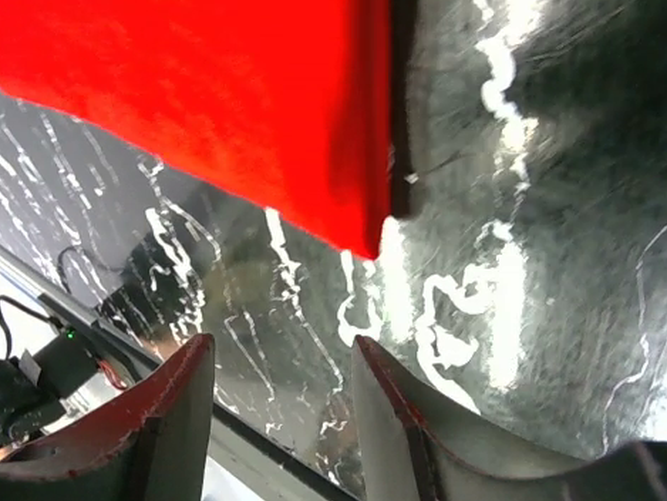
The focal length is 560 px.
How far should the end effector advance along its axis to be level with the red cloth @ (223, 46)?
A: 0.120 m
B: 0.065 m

B

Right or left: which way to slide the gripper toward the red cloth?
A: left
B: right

A

